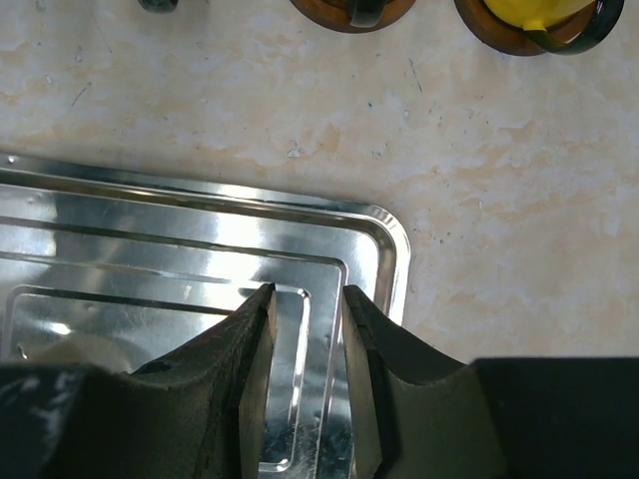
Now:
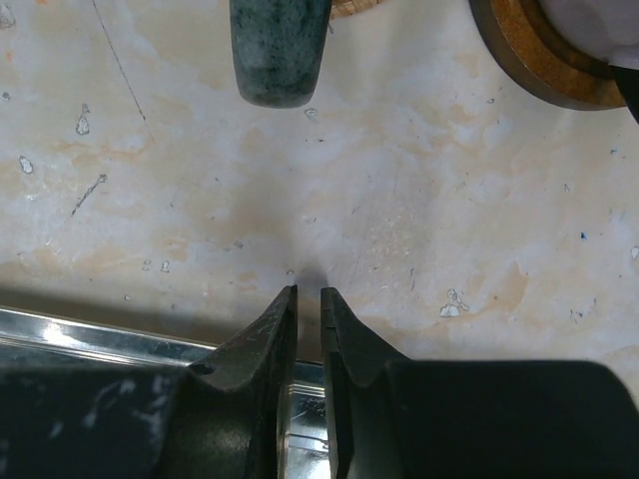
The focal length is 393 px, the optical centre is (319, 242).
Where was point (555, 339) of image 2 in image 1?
[366, 170]
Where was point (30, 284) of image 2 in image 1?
[49, 145]
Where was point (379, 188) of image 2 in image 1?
[242, 82]
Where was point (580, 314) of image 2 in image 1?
[379, 154]
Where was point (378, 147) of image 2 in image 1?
[239, 60]
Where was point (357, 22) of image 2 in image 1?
out of view
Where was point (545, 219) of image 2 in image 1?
[344, 95]
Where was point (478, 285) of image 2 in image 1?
[309, 137]
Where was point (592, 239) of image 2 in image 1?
[376, 107]
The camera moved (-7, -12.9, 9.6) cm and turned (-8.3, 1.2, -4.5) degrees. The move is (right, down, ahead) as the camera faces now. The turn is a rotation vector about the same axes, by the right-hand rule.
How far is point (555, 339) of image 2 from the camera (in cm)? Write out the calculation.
Match in image 1: (366, 170)
Lens distortion: small
Without the rotation = (366, 170) rotated by (8.3, -1.2, 4.5) degrees = (367, 113)
Parallax in y = 113 - 339 = -226 px
Pixels from centre = 113 - 242 = -129 px
Depth = (focal length * move down - pixels from centre * move ahead) / parallax = (393 * (-12.9) - (-129) * 9.6) / (-226) = (-5069.7 - (-1238.4)) / (-226) = -3831.3 / (-226) = 17.0 cm
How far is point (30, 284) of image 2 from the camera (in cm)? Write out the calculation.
Match in image 1: (49, 145)
Lens distortion: small
Without the rotation = (49, 145) rotated by (8.3, -1.2, 4.5) degrees = (33, 57)
Parallax in y = 57 - 284 = -227 px
Pixels from centre = 57 - 242 = -185 px
Depth = (focal length * move down - pixels from centre * move ahead) / parallax = (393 * (-12.9) - (-185) * 9.6) / (-227) = (-5069.7 - (-1776)) / (-227) = -3293.7 / (-227) = 14.5 cm
